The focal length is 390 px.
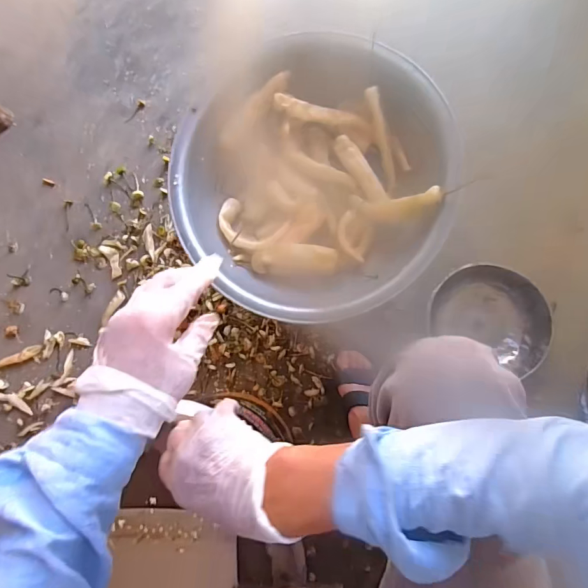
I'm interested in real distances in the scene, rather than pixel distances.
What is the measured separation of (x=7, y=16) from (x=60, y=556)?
52.04 inches

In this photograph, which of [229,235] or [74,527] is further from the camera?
[229,235]

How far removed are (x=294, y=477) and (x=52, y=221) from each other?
37.19 inches

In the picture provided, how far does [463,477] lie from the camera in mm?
234

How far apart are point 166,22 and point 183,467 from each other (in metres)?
1.068

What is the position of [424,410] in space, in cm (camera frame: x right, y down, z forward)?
(10.5, 9.4, 31.7)

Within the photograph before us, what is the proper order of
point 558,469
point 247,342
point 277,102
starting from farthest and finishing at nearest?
point 247,342, point 277,102, point 558,469

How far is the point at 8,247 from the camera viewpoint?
3.111ft

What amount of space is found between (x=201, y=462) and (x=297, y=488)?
83mm

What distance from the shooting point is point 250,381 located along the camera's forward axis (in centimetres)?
81.3

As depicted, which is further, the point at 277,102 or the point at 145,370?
the point at 277,102

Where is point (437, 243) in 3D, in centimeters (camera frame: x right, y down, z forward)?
(16.5, -5.7, 44.9)

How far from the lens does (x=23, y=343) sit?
2.982ft

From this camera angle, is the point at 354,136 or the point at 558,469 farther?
the point at 354,136

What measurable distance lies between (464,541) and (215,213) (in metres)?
0.460

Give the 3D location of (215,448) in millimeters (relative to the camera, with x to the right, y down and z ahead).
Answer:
(-63, 123, 313)

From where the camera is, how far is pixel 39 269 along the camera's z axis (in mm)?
928

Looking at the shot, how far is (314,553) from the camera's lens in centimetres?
45.4

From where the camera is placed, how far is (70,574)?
0.232m

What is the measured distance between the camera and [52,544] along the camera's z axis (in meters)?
0.221

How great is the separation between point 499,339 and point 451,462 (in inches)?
23.98

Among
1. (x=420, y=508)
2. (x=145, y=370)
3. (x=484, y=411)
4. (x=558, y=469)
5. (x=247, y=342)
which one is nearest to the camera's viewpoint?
(x=558, y=469)

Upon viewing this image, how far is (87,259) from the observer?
91.5cm
